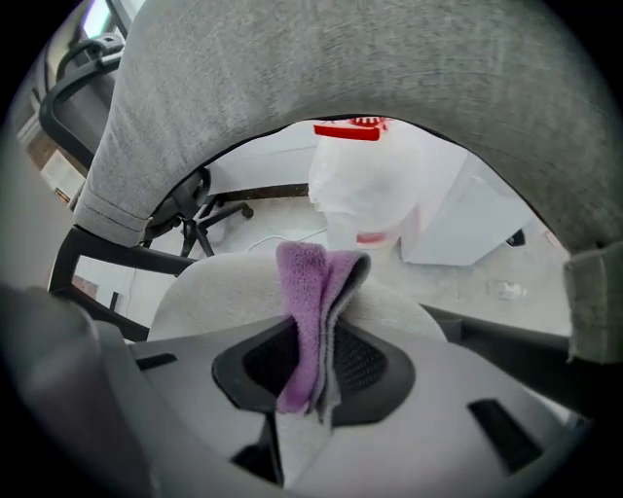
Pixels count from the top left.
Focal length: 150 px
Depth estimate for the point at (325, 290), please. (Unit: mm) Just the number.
94
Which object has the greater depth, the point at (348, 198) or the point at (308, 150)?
point at (308, 150)
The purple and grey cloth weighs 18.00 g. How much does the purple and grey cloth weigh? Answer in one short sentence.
The purple and grey cloth weighs 18.00 g.
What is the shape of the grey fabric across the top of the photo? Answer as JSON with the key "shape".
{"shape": "arch"}
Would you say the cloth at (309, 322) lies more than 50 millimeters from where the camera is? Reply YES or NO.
YES.
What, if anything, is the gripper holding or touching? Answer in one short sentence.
The gripper is holding a folded purple and grey cloth.
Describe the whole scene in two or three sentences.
A fisheye view looks past a grey and black gripper with a purple and grey cloth, toward a pale floor. A large curve of grey fabric arches across the top, and a black office chair with a wheeled base is on the left. Further back are a white, bag-like object with red markings and a white box-shaped piece of furniture.
